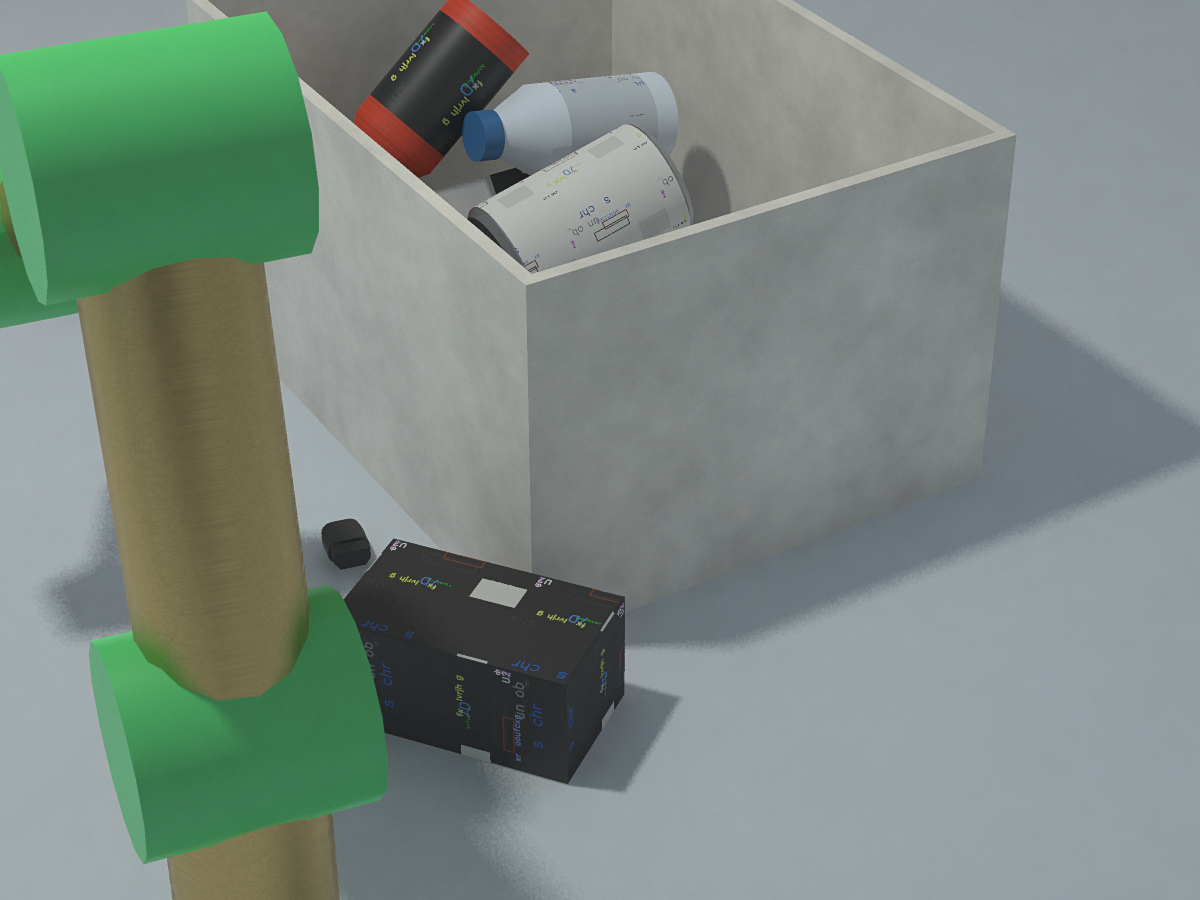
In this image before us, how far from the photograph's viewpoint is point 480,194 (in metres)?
1.486

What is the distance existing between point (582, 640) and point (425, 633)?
0.252ft

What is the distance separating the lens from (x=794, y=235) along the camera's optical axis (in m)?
1.235

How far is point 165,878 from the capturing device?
3.732 ft

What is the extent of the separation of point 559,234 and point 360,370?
0.467ft

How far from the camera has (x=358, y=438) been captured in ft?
4.627

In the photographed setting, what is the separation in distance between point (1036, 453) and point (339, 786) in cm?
64.0

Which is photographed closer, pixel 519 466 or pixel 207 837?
pixel 207 837

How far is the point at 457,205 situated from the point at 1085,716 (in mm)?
501

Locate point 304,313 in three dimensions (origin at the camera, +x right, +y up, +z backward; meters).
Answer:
(-0.173, 0.080, -1.426)

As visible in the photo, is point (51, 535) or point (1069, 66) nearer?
point (51, 535)

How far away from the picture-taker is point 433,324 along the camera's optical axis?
4.153 feet

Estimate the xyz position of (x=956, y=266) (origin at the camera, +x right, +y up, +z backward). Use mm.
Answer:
(192, 99, -1311)

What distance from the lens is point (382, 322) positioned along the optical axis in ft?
4.348

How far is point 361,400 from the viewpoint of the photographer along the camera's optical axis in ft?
4.554

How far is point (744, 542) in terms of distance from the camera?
132.8 centimetres
